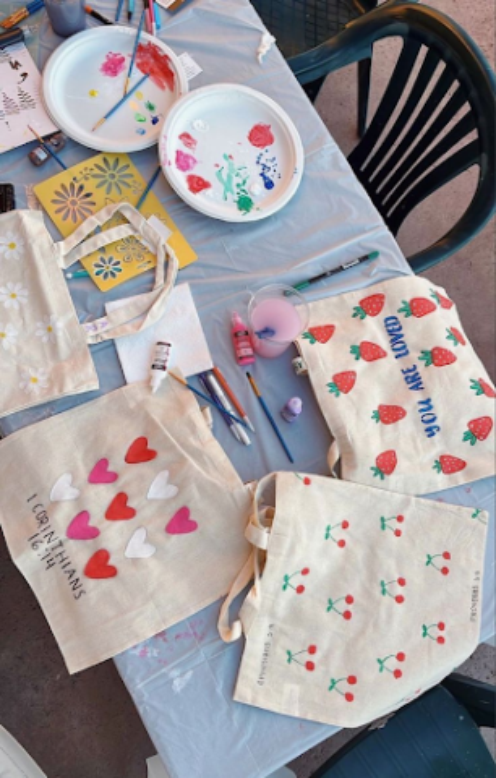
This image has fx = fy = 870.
Query: What's the actual width across the cherry painted tote bag located at (355, 600)? Use m. Roughly is fine. Digits only.
Result: 0.4
Query: Looking at the picture, what's the actual width of the paper plate with paint located at (104, 86)? Use m. Roughly is fine. Digits only.
Result: 0.2
